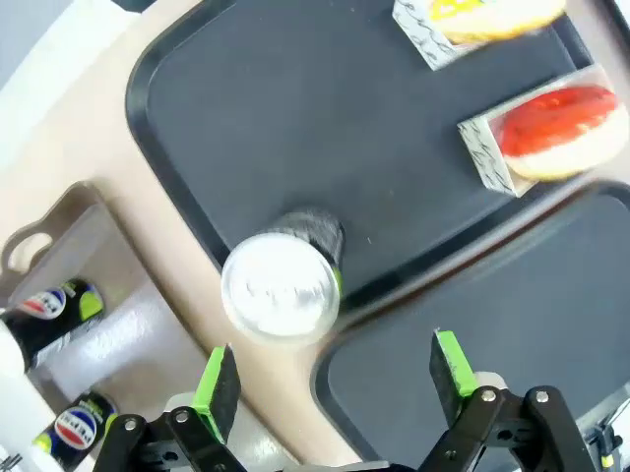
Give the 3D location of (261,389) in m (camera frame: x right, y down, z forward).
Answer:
(-0.050, 0.138, 0.310)

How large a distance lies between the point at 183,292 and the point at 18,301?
24.9 cm

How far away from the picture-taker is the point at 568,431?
0.07 m

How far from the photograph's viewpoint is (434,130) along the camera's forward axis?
238 millimetres

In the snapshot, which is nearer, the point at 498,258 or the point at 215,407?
the point at 215,407

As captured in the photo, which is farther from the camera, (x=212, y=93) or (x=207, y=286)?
(x=207, y=286)

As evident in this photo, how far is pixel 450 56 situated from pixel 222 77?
16.2 cm

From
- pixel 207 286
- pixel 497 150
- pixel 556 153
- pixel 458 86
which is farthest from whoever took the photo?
pixel 207 286

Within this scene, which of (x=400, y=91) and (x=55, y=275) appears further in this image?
(x=55, y=275)

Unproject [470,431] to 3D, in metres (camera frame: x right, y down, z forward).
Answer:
(0.041, 0.050, 0.078)

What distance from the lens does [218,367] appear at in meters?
0.13

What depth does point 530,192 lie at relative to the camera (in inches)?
9.46

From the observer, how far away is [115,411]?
32.9 centimetres

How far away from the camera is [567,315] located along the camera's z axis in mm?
262

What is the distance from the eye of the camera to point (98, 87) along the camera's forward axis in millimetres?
255

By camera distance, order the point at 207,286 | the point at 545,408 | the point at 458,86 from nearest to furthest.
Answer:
the point at 545,408 → the point at 458,86 → the point at 207,286

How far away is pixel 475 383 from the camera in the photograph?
9.9cm

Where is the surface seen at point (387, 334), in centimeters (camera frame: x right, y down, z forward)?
(6.0, 7.7, 28.3)

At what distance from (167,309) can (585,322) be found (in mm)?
384

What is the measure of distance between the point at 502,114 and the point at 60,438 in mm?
453

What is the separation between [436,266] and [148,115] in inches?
10.21

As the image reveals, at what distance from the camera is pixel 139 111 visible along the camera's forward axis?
25.4 centimetres

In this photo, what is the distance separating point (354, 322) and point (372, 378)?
5.8 centimetres
